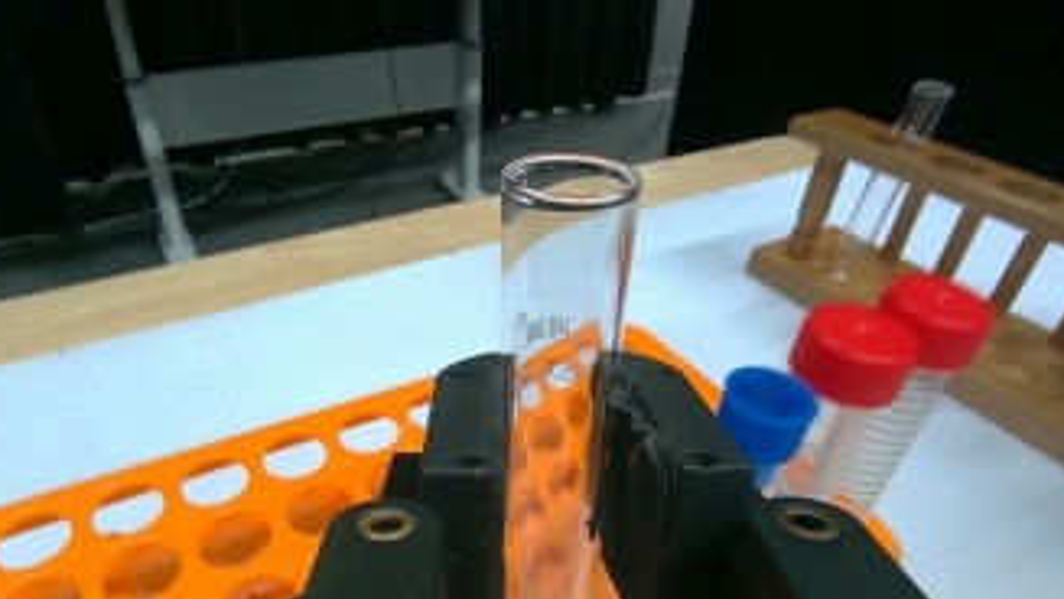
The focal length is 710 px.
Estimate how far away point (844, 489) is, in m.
0.165
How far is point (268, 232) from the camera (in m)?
1.739
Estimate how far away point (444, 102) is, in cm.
177.6
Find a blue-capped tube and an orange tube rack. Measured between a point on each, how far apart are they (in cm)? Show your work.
Blue-capped tube: at (769, 415), depth ≈ 12.1 cm
Orange tube rack: at (125, 555), depth ≈ 17.5 cm
Difference across the image ≈ 14.3 cm
Depth difference = 17.5 - 12.1 = 5.4 cm
Distance = √(difference across the image² + depth difference²) = √(14.3² + 5.4²) = 15.3 cm
